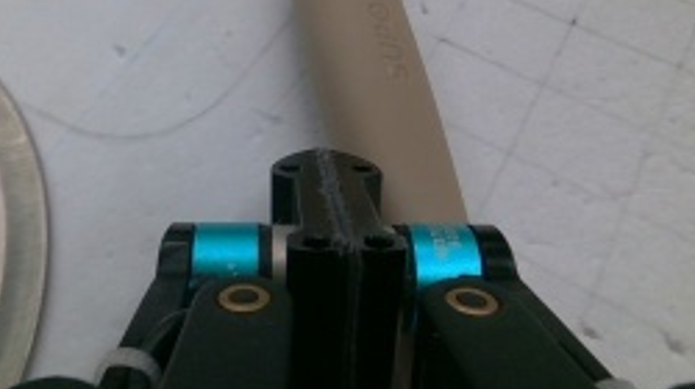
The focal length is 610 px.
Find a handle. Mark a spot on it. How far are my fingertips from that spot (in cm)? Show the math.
Where the fingertips would meet: at (313, 214), depth ≈ 11.4 cm
Handle: at (371, 76), depth ≈ 9.8 cm
Ahead = object depth − fingertip depth = 9.8 − 11.4 = -1.6 cm
Right of the fingertips ≈ 0.8 cm
Down from the fingertips ≈ -2.3 cm
Total distance = √(ahead² + right² + down²) = √((-1.6)² + 0.8² + (-2.3)²) = 2.9 cm
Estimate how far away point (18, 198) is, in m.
0.119
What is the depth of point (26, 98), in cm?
13.3
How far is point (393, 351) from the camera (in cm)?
7.6
